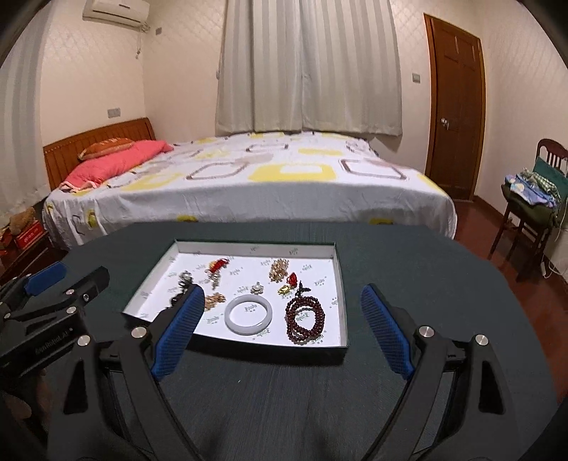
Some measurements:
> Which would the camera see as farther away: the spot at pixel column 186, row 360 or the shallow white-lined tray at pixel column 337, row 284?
the shallow white-lined tray at pixel column 337, row 284
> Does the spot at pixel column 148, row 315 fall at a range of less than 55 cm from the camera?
yes
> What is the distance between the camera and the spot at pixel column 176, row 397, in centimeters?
17.8 cm
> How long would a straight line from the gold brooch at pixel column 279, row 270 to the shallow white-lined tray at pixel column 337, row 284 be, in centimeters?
10.5 cm
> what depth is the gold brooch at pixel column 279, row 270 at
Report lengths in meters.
0.378 m
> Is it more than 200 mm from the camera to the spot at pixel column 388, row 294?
yes
